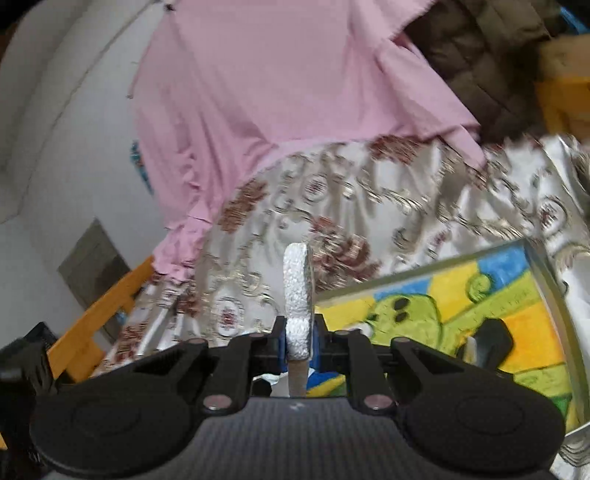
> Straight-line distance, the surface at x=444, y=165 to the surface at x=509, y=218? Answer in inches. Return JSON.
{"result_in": 6.2}
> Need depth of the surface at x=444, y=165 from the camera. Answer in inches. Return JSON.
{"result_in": 16.9}
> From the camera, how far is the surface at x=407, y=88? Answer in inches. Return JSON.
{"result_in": 18.9}
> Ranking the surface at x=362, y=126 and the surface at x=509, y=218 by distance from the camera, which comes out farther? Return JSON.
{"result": "surface at x=362, y=126"}
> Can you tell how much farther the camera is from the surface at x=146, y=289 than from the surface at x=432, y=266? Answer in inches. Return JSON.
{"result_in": 13.3}
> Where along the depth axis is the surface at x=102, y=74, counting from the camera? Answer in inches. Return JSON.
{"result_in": 37.1}
